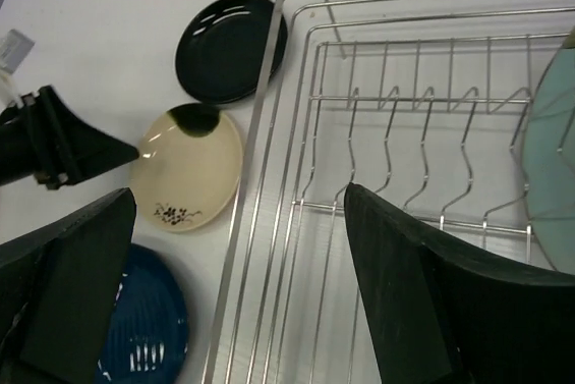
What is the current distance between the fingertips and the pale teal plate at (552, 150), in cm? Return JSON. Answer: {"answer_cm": 28.8}
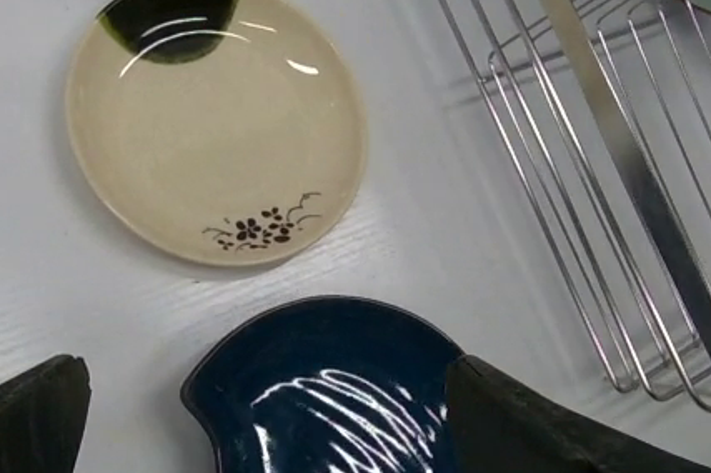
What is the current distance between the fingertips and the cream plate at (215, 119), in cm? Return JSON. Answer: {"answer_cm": 21.3}
